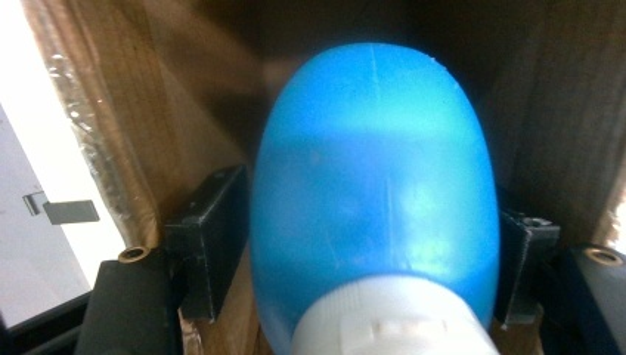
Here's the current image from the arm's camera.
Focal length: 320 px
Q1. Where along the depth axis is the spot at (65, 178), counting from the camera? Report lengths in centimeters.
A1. 26.1 centimeters

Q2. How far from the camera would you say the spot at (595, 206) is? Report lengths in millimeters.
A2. 63 millimeters

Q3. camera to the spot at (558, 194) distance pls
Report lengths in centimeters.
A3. 6.6 centimeters

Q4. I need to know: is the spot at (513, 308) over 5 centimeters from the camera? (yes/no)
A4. yes

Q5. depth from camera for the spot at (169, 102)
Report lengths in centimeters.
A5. 8.1 centimeters

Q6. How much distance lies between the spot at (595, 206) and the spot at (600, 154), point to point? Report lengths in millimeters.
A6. 10 millimeters

